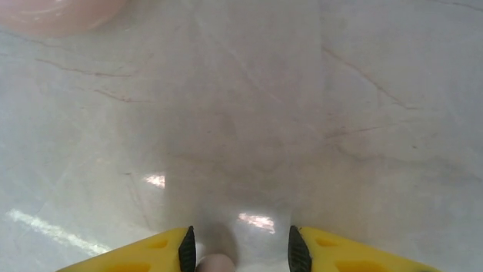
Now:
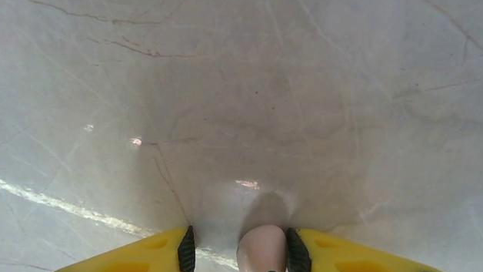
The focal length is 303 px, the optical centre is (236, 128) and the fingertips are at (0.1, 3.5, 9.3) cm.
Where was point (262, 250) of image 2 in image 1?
out of view
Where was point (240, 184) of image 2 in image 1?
[200, 212]
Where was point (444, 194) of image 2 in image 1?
[385, 227]
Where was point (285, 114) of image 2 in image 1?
[234, 151]
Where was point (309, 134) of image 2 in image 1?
[256, 169]
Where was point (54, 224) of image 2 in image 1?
[44, 243]
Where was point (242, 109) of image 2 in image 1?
[198, 145]
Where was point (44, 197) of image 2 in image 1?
[37, 218]
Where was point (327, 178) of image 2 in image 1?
[275, 208]
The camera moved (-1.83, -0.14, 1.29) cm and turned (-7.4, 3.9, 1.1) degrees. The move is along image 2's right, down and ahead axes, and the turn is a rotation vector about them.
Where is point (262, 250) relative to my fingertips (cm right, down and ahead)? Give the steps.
Same point in image 1: out of view, so can't triangulate
Depth ≈ 8.5 cm
Right of the camera = (x − centre x) × depth ÷ focal length = (262 − 236) × 8.5 ÷ 303 = 0.7 cm
Down from the camera = (y − centre y) × depth ÷ focal length = (250 − 128) × 8.5 ÷ 303 = 3.4 cm
From the fingertips = (right, down, depth) − fingertips = (0.7, 3.4, 8.5) − (0.1, 3.5, 9.3) = (0.6, -0.1, -0.8) cm
Between the fingers? yes
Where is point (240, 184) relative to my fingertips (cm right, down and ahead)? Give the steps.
Same point in image 1: (200, 212)
Lens distortion: small
Without the rotation = (200, 212) rotated by (7.4, -3.9, -1.1) degrees = (181, 173)
Parallax in x = 181 − 240 = -59 px
Pixels from centre = 181 − 236 = -55 px
Depth = (focal length × move right − pixels from centre × move ahead) ÷ parallax = (303 × (-1.83) − (-55) × 1.29) ÷ (-59) = (-554.49 − (-70.95)) ÷ (-59) = -483.54 ÷ (-59) = 8.2 cm
Right of the camera = (x − centre x) × depth ÷ focal length = (240 − 236) × 8.2 ÷ 303 = 0.1 cm
Down from the camera = (y − centre y) × depth ÷ focal length = (184 − 128) × 8.2 ÷ 303 = 1.5 cm
From the fingertips = (right, down, depth) − fingertips = (0.1, 1.5, 8.2) − (0.1, 3.5, 9.3) = (0.0, -2.0, -1.1) cm
Between the fingers? no
